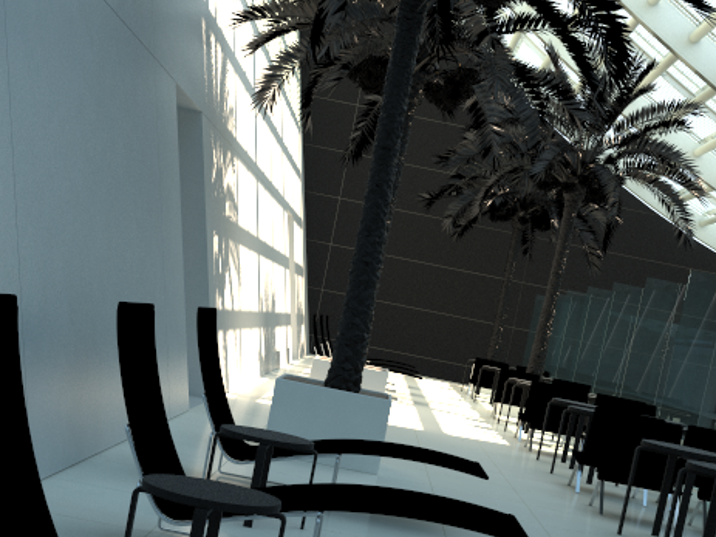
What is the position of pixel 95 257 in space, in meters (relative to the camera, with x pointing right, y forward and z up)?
(-1.84, 9.63, 0.06)

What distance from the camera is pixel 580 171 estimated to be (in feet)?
81.7

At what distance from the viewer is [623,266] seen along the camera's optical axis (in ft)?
120

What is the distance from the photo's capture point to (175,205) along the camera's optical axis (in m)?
13.5

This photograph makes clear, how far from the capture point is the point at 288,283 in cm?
2927

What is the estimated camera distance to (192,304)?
15.8 metres

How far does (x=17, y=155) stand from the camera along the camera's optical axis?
25.4ft

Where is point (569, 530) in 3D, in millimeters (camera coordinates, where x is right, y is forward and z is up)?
(1630, 10163, -1995)

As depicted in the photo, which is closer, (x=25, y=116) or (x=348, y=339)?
(x=25, y=116)

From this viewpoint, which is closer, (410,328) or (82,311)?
(82,311)

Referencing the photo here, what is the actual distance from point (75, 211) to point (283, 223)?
63.8 ft

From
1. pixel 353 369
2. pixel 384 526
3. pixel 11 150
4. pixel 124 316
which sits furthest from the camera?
pixel 353 369

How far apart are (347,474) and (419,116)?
26.4 meters

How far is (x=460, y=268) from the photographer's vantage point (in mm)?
36585

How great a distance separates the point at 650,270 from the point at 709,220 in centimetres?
231

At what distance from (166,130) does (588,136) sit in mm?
12600

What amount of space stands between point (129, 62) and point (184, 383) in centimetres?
356

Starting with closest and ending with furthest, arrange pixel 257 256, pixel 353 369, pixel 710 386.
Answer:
1. pixel 353 369
2. pixel 710 386
3. pixel 257 256

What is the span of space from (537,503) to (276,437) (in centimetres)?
435

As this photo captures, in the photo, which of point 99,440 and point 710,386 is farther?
point 710,386

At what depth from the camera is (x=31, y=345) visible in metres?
7.76

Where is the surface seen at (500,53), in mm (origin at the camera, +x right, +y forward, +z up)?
(1672, 16323, 2472)

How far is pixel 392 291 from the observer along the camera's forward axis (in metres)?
36.6
